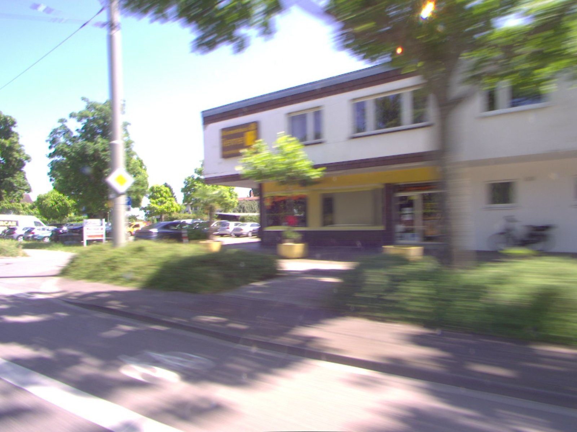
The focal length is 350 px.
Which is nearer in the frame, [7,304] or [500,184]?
[7,304]

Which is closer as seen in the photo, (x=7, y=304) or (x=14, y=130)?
(x=7, y=304)

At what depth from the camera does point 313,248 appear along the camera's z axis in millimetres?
17132

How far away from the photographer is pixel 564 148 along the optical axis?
9902 millimetres

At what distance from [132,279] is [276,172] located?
5.56m

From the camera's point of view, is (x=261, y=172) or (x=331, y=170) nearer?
(x=261, y=172)

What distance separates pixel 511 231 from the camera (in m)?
12.0

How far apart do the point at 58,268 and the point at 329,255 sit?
991 centimetres

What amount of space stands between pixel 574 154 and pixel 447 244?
26.0ft

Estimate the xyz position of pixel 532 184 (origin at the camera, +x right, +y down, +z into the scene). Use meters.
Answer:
(8.52, -1.05, 11.94)

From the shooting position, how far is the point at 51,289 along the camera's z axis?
30.3 ft

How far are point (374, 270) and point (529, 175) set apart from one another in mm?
9726

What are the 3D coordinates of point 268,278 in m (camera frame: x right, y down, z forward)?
(-0.49, 1.51, 8.85)

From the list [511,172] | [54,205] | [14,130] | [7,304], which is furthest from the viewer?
[54,205]

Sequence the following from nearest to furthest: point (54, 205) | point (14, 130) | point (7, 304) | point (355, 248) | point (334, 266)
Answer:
point (7, 304) → point (334, 266) → point (355, 248) → point (14, 130) → point (54, 205)

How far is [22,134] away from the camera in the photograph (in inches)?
958

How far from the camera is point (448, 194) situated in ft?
19.1

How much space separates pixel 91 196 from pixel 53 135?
426 centimetres

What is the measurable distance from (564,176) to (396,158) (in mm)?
5512

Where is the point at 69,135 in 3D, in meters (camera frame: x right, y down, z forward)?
(-14.30, -5.05, 24.04)

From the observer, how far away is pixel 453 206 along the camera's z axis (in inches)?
226

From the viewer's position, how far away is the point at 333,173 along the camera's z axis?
15045 millimetres

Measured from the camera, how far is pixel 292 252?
1275cm
